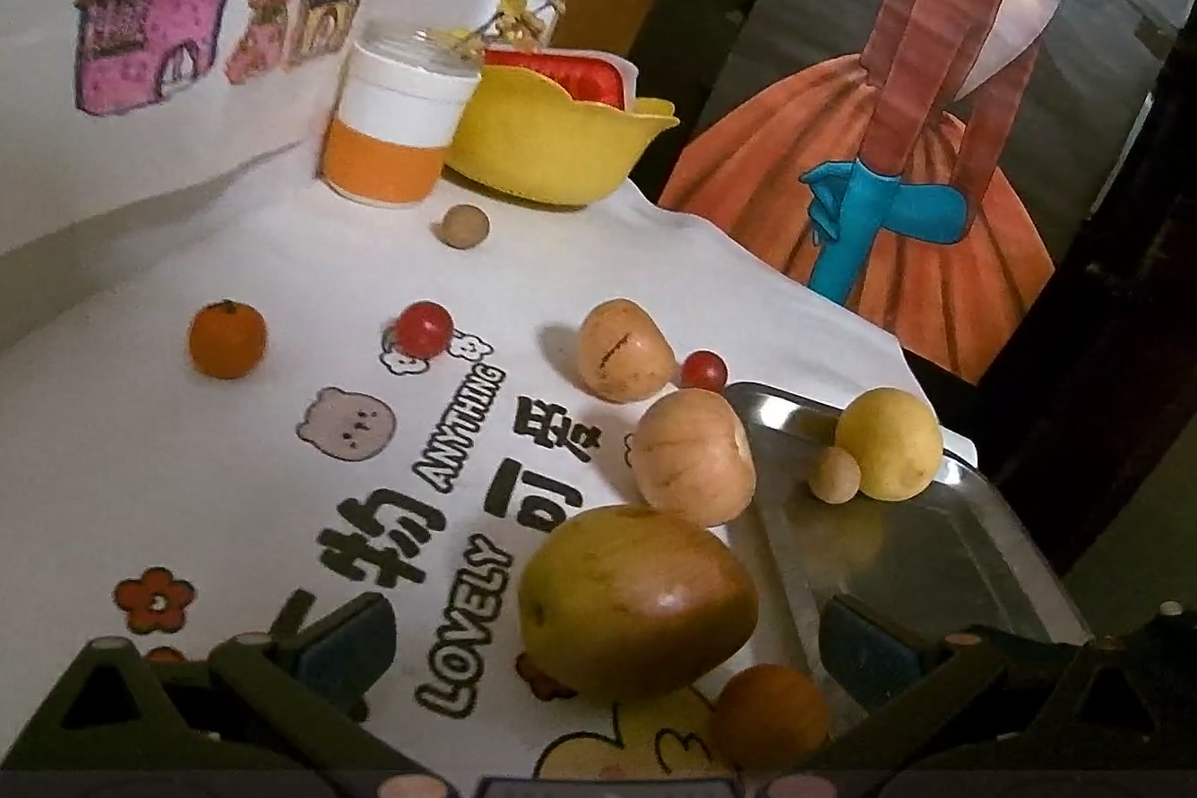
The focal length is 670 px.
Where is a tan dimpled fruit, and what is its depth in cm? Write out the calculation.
Position in the image: (696, 459)
Opposite edges: (632, 474), (748, 445)
Size in the image = sqrt((748 - 632)**2 + (474 - 445)**2) = 120 px
Actual size ~ 4.4 cm
Distance from the camera = focal length * actual size / size in the image = 670 * 4.4 / 120 = 24.6 cm
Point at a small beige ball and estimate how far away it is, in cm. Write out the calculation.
Position in the image: (837, 474)
Opposite edges: (823, 502), (849, 454)
Size in the image = sqrt((849 - 823)**2 + (502 - 454)**2) = 55 px
Actual size ~ 2.6 cm
Distance from the camera = focal length * actual size / size in the image = 670 * 2.6 / 55 = 31.7 cm
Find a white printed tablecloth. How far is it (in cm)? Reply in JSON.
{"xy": [109, 463], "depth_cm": 15.8}
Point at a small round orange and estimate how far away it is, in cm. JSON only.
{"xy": [770, 718], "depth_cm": 16.5}
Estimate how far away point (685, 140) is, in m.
0.801
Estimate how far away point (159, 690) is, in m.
0.069
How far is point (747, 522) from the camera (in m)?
0.265
